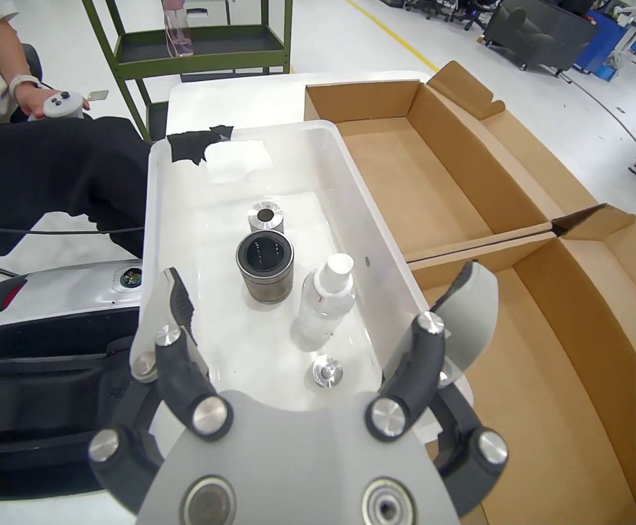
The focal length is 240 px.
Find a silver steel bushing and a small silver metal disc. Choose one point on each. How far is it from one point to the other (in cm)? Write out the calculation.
Silver steel bushing: pixel (267, 217), depth ≈ 25.9 cm
Small silver metal disc: pixel (328, 372), depth ≈ 23.0 cm
Offset across the image ≈ 16.9 cm
Depth offset = 25.9 - 23.0 = 2.9 cm
Straight-line distance = √(offset across the image² + depth offset²) = √(16.9² + 2.9²) = 17.1 cm
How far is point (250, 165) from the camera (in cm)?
27.1
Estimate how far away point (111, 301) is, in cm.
45.8
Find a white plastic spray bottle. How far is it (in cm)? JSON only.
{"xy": [328, 298], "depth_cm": 15.3}
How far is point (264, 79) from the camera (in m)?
0.495
